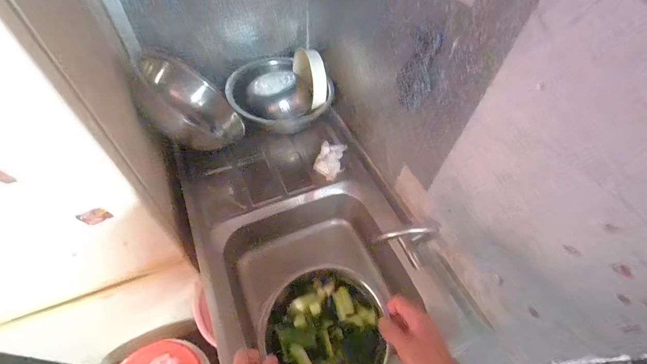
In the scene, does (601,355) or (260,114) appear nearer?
(601,355)

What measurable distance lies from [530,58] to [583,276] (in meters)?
0.301

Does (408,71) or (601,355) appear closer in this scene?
(601,355)

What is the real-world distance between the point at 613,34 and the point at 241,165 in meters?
0.780

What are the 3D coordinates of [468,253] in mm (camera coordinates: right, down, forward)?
(296, 146, 592)

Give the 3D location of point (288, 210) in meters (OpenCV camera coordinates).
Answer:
(-0.099, 0.080, 0.821)

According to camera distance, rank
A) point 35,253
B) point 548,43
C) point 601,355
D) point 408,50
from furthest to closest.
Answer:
point 35,253 → point 408,50 → point 601,355 → point 548,43

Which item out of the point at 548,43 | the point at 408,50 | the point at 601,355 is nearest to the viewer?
the point at 548,43

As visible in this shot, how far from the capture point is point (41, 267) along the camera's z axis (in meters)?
0.704

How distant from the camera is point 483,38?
43.5cm

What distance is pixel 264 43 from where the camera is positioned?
0.985 m

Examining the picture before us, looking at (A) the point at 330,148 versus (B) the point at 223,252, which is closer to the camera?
(B) the point at 223,252

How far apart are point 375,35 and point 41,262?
0.965 m

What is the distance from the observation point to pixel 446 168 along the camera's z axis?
0.585 meters

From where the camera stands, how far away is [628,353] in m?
0.375

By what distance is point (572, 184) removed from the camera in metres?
0.371

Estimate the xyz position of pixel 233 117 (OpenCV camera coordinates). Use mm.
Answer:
(-278, -200, 903)

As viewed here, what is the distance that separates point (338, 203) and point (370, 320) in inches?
16.94

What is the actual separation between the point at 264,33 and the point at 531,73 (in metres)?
0.830

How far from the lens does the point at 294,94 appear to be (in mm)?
885

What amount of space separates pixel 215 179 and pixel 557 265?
758 millimetres

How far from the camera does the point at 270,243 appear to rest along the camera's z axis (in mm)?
808

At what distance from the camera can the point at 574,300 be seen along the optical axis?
41.7cm
